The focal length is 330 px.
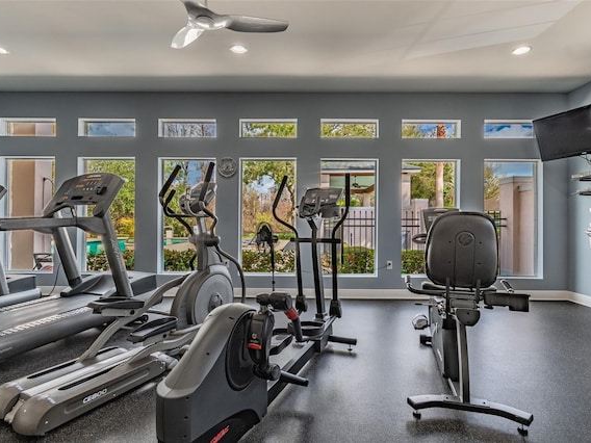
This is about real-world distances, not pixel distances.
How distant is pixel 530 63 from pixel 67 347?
20.8 ft

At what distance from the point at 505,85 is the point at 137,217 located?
614 centimetres

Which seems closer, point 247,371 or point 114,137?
point 247,371

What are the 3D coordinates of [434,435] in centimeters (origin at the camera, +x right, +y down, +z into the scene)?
(80, 124, 192)

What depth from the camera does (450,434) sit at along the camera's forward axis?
6.33 feet

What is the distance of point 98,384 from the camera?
7.19 ft

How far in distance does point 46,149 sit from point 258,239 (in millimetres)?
4543

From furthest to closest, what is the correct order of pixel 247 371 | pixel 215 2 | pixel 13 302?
pixel 13 302, pixel 215 2, pixel 247 371

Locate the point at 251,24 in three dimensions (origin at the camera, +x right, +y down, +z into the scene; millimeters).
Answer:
(-360, -1608, 2725)

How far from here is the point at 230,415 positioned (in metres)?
1.70

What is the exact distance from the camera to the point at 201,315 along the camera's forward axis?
2.95 m

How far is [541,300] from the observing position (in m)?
5.21

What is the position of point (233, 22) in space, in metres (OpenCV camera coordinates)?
(-0.49, -1.59, 2.67)

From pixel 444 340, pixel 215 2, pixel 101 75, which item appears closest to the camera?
pixel 444 340

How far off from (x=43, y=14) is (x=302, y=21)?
263cm

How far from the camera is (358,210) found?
5605 mm

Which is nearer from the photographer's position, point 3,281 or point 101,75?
point 3,281

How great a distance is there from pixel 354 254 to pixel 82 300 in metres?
3.84

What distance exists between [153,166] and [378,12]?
13.3 feet

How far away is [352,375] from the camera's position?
8.76 ft

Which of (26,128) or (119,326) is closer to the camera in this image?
(119,326)

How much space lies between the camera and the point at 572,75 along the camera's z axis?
4.66 metres

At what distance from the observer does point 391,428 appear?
198 centimetres
